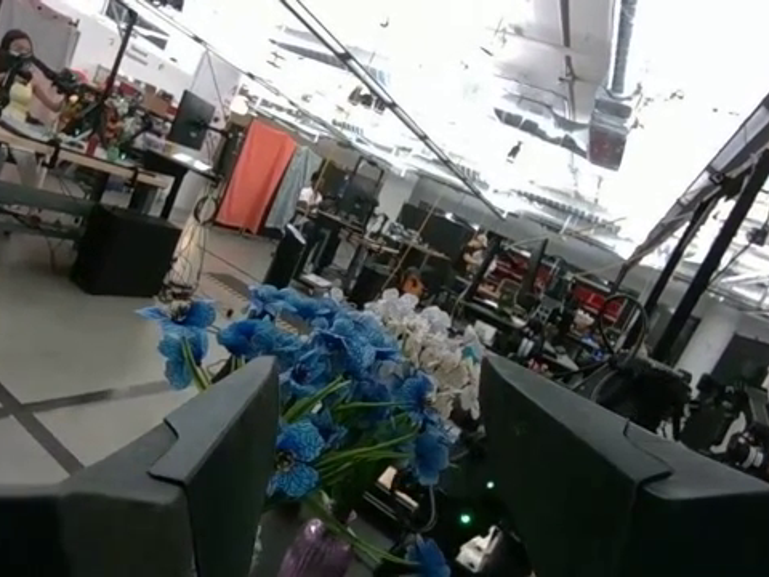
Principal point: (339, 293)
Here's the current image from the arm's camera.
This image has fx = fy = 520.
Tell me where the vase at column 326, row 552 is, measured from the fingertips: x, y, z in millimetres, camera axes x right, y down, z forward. -22, 229, 384
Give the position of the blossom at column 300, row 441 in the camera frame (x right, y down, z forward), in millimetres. -15, 58, 203
